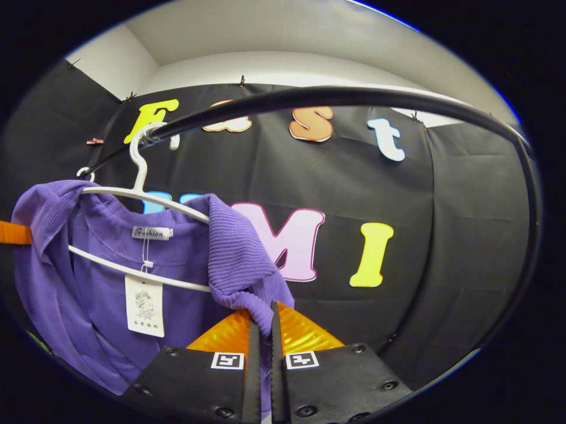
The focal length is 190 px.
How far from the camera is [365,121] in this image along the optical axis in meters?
0.776

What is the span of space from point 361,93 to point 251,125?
2.463ft

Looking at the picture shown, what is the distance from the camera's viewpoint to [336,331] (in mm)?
569

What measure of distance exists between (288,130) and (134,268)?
0.771 m

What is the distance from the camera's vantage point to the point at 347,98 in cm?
8.9

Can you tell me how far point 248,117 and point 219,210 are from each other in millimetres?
752

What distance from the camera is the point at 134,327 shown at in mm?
120

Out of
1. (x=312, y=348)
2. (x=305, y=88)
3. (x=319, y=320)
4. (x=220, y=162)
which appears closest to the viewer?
(x=312, y=348)

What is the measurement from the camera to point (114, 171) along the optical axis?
2.049ft

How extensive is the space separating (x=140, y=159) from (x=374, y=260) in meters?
0.730

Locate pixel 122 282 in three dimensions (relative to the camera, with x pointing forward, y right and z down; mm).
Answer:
(137, -175, 89)

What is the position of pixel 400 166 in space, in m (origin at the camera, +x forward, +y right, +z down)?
(0.729, 0.551, -0.239)

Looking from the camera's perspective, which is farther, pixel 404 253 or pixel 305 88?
pixel 404 253

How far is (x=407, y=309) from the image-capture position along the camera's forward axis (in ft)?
1.960

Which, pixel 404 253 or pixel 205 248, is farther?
pixel 404 253

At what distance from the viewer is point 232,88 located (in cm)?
77.4

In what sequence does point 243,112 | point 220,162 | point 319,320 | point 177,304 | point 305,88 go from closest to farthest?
point 305,88 < point 243,112 < point 177,304 < point 319,320 < point 220,162

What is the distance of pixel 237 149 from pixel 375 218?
0.621m

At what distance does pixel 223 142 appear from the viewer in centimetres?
70.4

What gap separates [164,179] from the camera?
2.165 feet

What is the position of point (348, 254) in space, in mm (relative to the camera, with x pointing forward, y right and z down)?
(624, 234, 168)

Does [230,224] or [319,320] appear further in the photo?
[319,320]

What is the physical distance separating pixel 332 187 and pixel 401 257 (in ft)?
1.412
